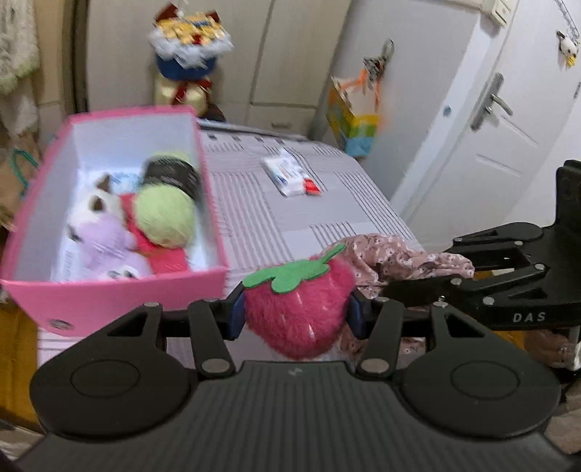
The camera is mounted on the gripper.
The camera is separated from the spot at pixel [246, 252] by 36 centimetres.
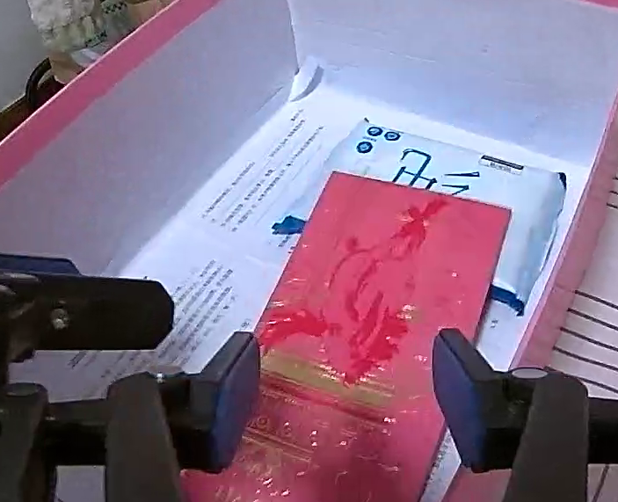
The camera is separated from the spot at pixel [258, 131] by 39 centimetres.
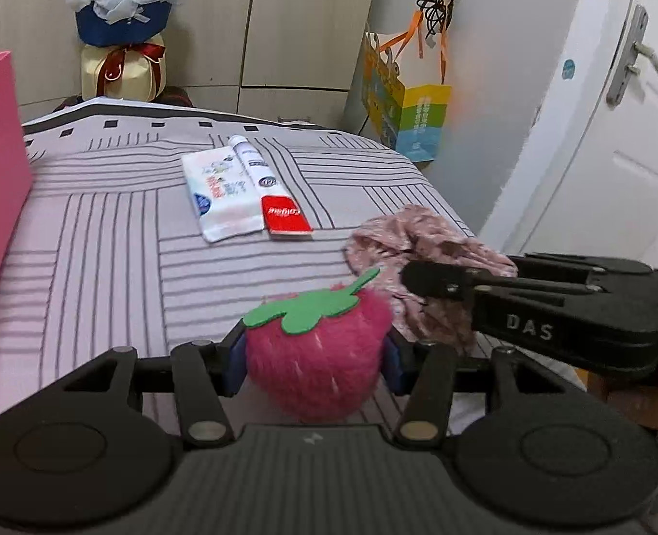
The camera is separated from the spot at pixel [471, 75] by 60 centimetres.
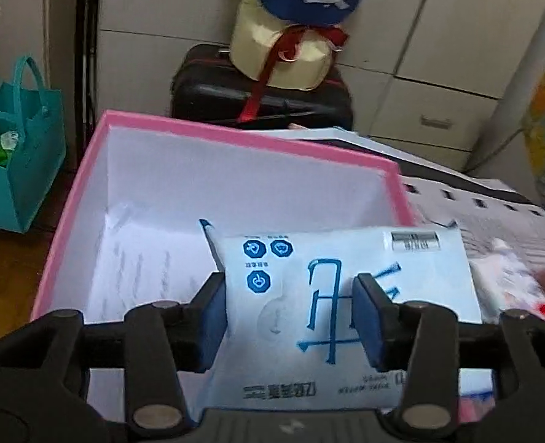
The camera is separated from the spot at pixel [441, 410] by 6 centimetres.
